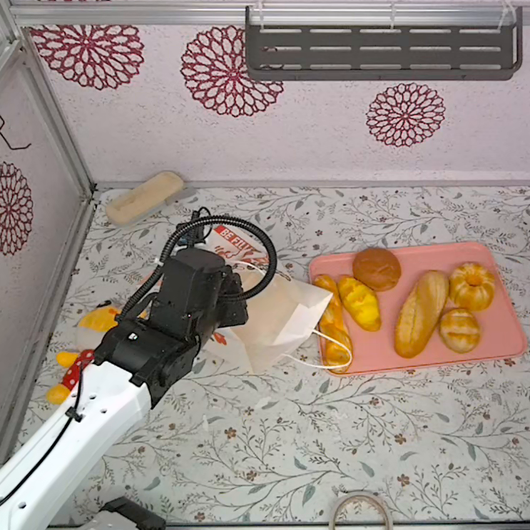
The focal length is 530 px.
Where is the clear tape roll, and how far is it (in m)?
(387, 513), 0.780 m
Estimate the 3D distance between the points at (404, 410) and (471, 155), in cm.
62.3
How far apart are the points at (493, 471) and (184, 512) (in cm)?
48.3
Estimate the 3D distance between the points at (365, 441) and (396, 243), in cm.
42.7
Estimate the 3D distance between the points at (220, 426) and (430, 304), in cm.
43.1
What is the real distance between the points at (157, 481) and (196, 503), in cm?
7.2
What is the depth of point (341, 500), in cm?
79.6
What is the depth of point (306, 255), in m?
1.112
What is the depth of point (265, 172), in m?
1.264
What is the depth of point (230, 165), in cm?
124.6
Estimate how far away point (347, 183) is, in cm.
126.7
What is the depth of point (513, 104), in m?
1.127
